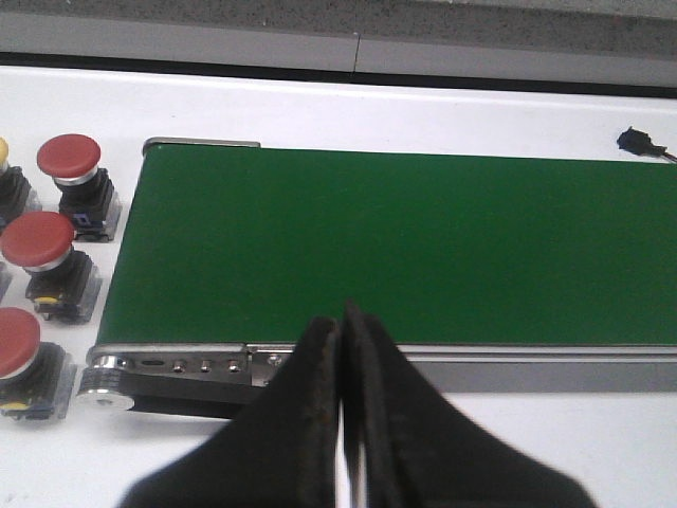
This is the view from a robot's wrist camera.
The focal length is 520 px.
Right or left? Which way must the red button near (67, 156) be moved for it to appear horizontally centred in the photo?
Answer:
right
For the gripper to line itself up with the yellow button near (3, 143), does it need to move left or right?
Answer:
left
